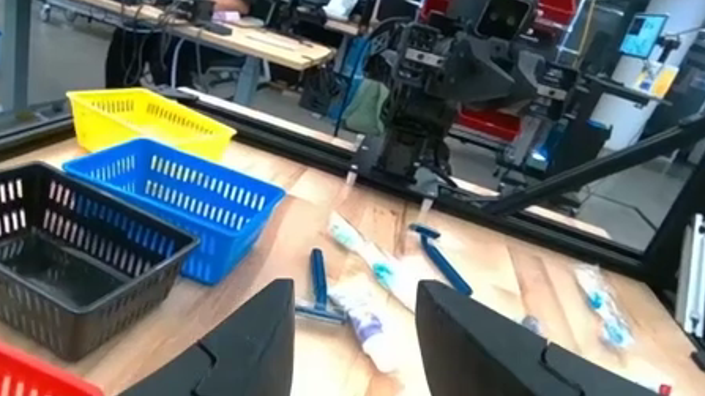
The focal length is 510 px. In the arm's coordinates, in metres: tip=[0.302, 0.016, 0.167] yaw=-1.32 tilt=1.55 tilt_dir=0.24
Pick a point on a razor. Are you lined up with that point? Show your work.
Razor: at (316, 286)
Spot straight below the gripper: below the picture
Gap right in the picture ≈ 0.038 m
Gap up in the picture ≈ 0.289 m
Picture right, in the arm's axes = (cos(yaw), sin(yaw)) = (cos(-1.32), sin(-1.32)) = (0.248, -0.969)
Picture up, in the arm's axes = (-sin(yaw), cos(yaw)) = (0.969, 0.248)
Move = gap right · picture right + gap up · picture up = 0.038 · (0.248, -0.969) + 0.289 · (0.969, 0.248) = (0.289, 0.035) m
Goal = tip + move = (0.302, 0.016) + (0.289, 0.035) = (0.591, 0.051) m
Length of the move = √(0.289² + 0.035²) = 0.291 m
Lined up (within 0.02 m)? 0.291 ≥ 0.02, so no
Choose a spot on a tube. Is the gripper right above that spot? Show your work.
Tube: at (363, 316)
Spot straight below the gripper: below the picture
Gap right in the picture ≈ 0.072 m
Gap up in the picture ≈ 0.242 m
Picture right, in the arm's axes = (cos(yaw), sin(yaw)) = (cos(-1.32), sin(-1.32)) = (0.248, -0.969)
Picture up, in the arm's axes = (-sin(yaw), cos(yaw)) = (0.969, 0.248)
Move = gap right · picture right + gap up · picture up = 0.072 · (0.248, -0.969) + 0.242 · (0.969, 0.248) = (0.252, -0.010) m
Goal = tip + move = (0.302, 0.016) + (0.252, -0.010) = (0.554, 0.006) m
Length of the move = √(0.252² + (-0.010)²) = 0.252 m
Lined up (within 0.02 m)? 0.252 ≥ 0.02, so no
